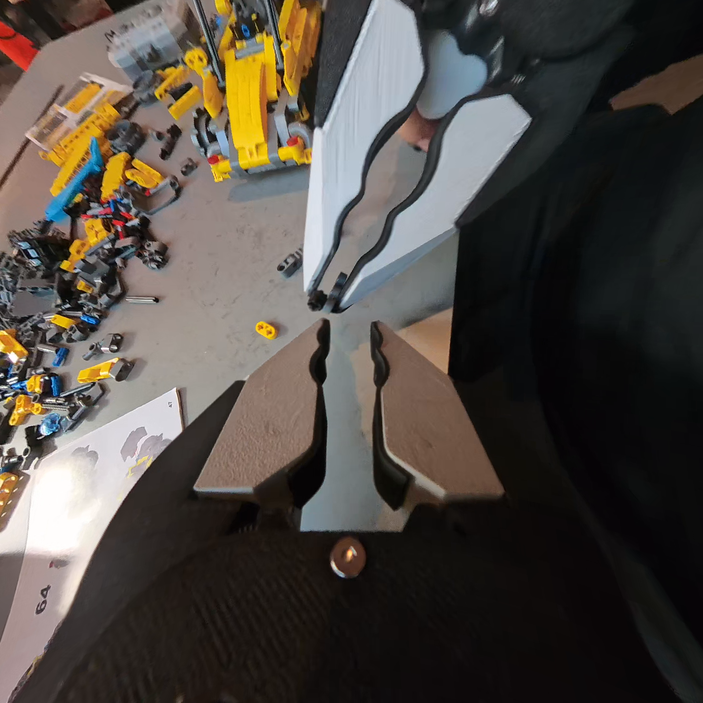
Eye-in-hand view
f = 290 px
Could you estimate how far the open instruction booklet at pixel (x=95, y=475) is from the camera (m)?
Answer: ~0.191 m.
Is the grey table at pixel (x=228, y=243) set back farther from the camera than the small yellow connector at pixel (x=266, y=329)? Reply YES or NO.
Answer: YES.
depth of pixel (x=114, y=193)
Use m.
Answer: ~0.271 m.
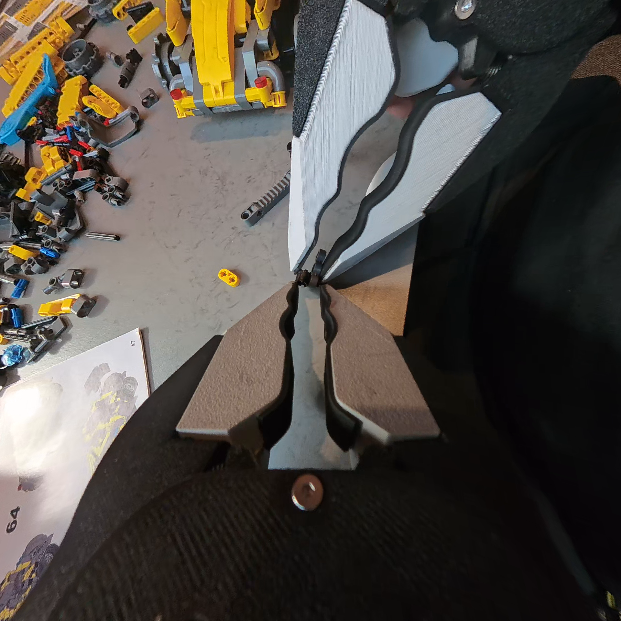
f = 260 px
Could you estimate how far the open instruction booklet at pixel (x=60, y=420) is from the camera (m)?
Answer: ~0.175 m.
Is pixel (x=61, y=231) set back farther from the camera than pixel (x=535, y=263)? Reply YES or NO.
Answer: YES.
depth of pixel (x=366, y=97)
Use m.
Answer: ~0.094 m.
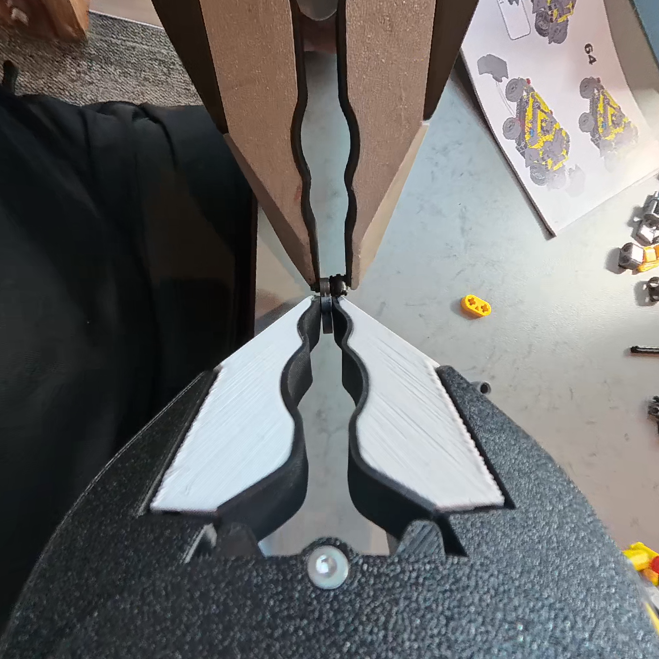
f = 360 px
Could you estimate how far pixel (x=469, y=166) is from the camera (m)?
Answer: ~0.202 m.
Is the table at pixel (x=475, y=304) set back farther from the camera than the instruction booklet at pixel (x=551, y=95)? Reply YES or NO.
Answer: NO.
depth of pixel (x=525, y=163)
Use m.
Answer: ~0.212 m.
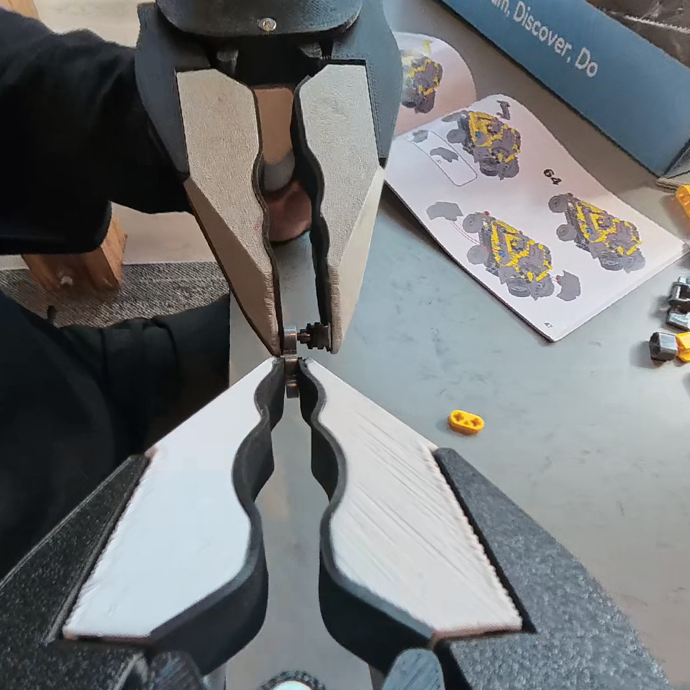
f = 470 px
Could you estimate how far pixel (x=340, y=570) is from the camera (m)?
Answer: ~0.068 m.
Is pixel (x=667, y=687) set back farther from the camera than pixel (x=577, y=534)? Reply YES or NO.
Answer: NO.
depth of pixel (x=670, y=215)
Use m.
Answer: ~0.334 m.
